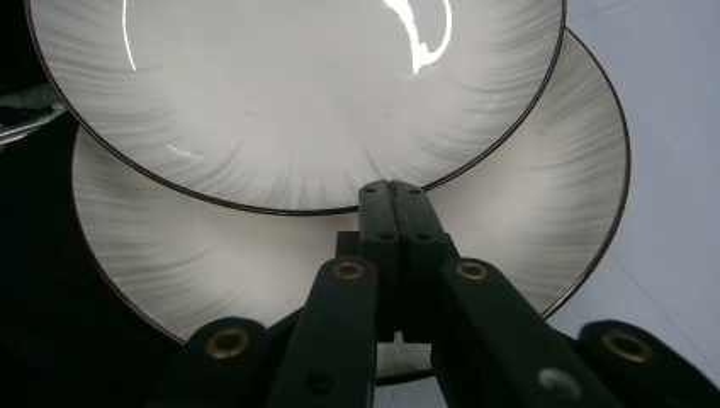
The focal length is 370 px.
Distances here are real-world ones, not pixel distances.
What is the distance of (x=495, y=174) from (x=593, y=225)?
0.04 metres

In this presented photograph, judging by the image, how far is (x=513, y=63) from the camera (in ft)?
0.47

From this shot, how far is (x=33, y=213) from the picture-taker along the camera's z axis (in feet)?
0.72

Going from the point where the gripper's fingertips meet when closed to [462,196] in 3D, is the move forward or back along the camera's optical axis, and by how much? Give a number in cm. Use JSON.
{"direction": "forward", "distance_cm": 2.7}

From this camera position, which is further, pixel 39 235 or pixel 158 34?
pixel 39 235

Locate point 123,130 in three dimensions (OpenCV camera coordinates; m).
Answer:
(-0.078, -0.024, 0.122)

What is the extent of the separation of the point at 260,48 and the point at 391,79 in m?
0.06

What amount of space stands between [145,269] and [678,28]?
0.28m

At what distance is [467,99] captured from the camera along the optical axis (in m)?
0.15

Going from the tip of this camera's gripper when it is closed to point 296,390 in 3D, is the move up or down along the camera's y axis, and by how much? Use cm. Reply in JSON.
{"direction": "down", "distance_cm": 1.6}

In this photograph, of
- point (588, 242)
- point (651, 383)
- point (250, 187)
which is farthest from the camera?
point (250, 187)

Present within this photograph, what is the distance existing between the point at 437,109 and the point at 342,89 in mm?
44

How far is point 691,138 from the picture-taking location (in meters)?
0.17

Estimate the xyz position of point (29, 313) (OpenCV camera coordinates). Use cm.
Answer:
(-16.8, 5.6, 18.7)

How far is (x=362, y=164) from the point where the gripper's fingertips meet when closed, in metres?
0.04

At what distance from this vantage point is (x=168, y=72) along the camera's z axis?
0.491 ft

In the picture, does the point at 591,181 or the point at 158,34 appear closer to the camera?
the point at 591,181

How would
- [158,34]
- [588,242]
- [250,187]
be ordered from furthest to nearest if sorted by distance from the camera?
[158,34], [250,187], [588,242]

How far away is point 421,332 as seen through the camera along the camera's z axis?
79mm

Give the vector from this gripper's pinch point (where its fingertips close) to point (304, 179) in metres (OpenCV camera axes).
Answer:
(-0.029, -0.016, 0.028)

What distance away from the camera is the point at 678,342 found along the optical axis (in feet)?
0.40

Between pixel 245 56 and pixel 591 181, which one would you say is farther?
pixel 245 56

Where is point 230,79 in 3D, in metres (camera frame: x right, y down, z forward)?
(-0.057, -0.055, 0.162)

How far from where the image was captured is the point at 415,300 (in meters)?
0.08

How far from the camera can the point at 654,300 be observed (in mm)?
129

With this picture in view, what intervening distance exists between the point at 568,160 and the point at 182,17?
16.8 cm

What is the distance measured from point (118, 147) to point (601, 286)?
171 mm
